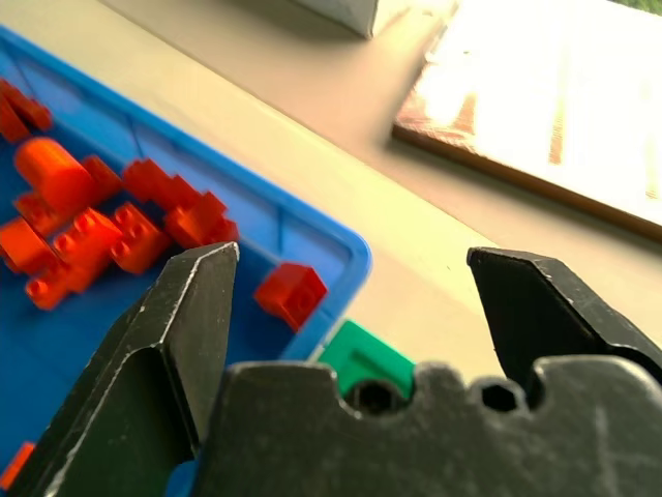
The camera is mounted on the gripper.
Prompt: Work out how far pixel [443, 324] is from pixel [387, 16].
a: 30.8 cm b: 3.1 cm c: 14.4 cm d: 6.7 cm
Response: a

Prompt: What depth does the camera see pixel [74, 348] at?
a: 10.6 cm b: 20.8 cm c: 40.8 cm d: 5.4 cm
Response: b

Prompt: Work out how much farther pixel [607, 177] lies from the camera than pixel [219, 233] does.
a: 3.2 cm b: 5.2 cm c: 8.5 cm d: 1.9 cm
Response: b

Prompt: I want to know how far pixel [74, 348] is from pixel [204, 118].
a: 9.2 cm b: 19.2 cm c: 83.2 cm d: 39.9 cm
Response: b

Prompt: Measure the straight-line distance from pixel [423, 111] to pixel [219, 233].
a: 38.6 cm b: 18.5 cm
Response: b

